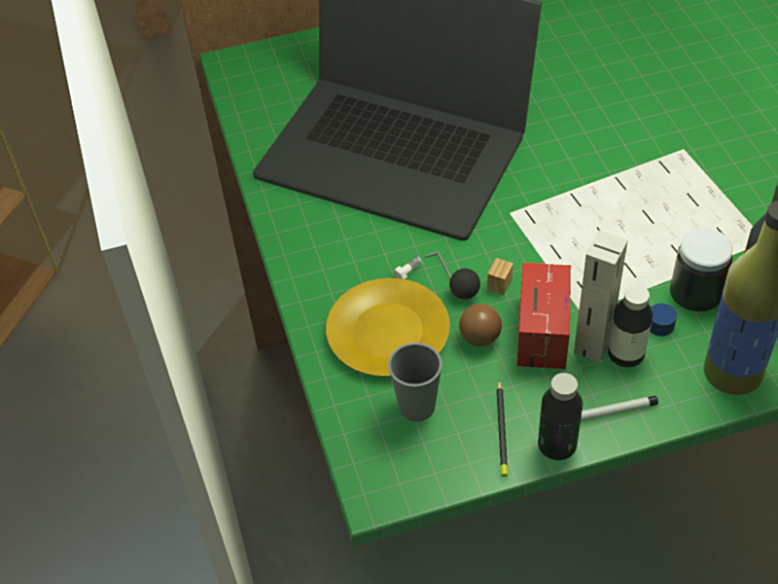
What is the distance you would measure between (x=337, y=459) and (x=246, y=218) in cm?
93.8

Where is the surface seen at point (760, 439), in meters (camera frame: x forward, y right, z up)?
(2.430, 0.765, -0.303)

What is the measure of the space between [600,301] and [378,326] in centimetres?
31.2

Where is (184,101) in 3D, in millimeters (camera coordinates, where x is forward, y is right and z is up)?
(3184, -551, 512)

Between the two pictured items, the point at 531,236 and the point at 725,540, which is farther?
the point at 725,540

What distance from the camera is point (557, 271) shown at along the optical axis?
155.8 centimetres

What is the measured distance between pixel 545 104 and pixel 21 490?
1348 mm

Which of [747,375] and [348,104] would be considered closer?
[747,375]

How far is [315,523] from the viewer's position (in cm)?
235.6

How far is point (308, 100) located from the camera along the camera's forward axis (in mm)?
1890

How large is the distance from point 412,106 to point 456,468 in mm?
657

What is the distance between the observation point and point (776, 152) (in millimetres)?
1784

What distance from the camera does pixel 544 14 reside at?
79.61 inches

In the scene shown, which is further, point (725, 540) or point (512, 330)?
point (725, 540)

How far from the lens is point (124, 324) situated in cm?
270.2

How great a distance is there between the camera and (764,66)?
1.909 m

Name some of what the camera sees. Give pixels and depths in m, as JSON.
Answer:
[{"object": "block", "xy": [500, 276], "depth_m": 1.608}, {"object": "pencil", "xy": [502, 430], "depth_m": 1.483}]

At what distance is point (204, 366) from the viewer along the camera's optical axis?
2.616 meters
